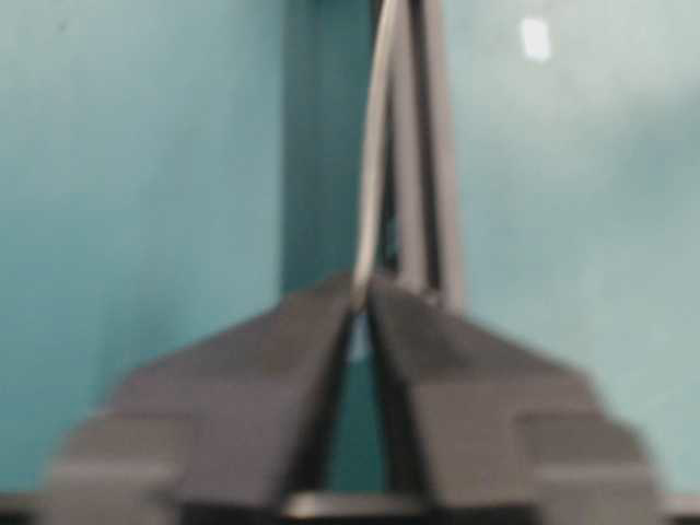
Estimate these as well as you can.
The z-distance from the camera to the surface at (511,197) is 25cm.
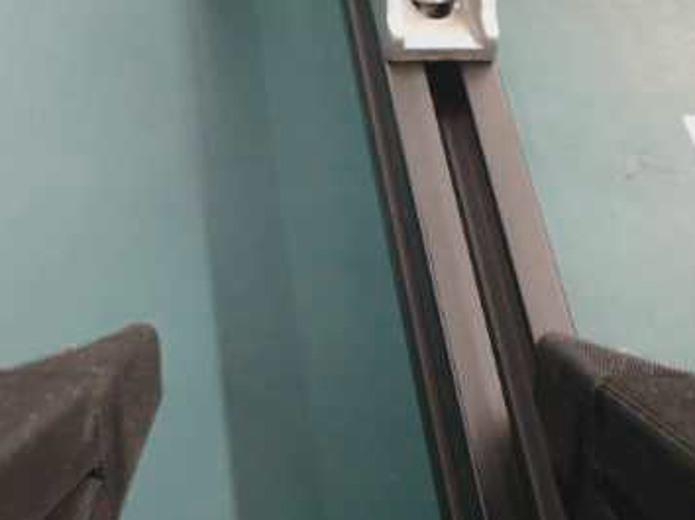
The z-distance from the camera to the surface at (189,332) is 21cm.
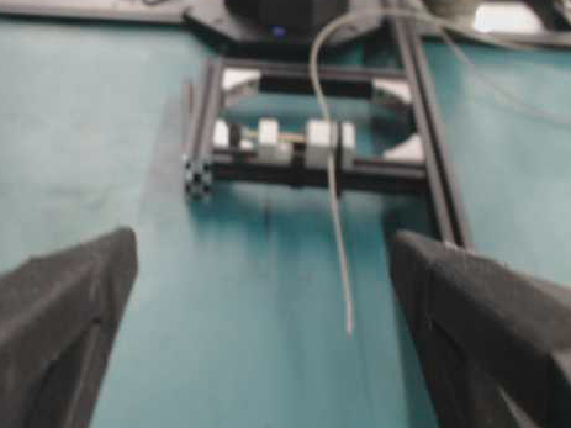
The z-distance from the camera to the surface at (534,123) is 67cm.
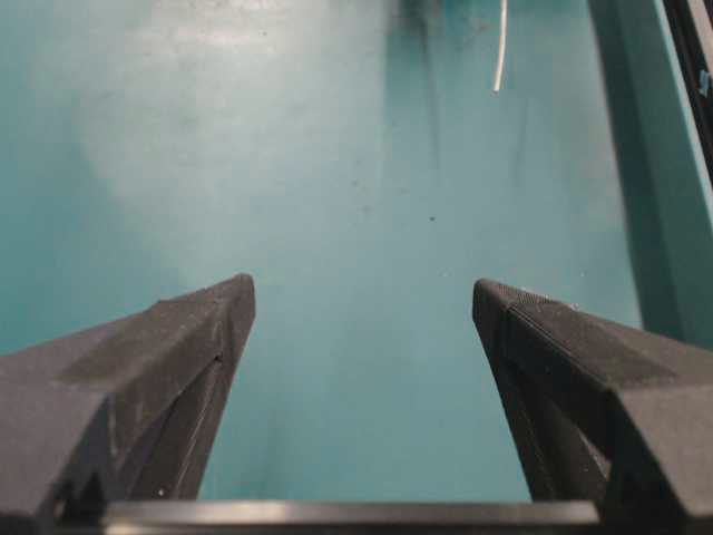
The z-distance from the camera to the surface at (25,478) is 8cm.
